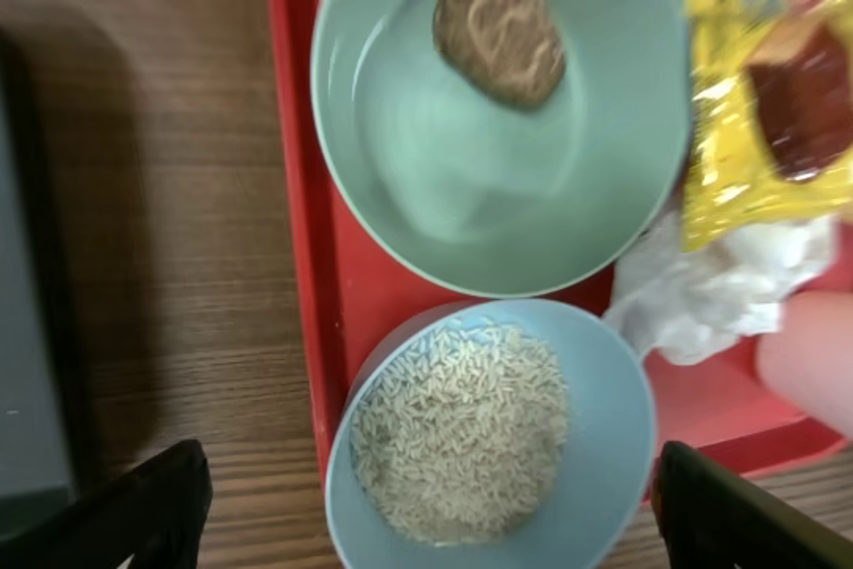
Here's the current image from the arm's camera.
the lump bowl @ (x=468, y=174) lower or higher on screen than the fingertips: higher
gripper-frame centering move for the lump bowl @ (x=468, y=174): 1.2cm right, then 2.5cm up
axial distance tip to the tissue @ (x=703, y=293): 8.9cm
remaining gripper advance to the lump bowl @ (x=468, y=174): 12.0cm
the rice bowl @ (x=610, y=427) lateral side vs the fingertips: right
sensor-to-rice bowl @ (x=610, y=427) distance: 19.6cm
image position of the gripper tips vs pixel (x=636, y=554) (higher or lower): higher
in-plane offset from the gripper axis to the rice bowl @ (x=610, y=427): 6.8cm right, then 6.3cm down
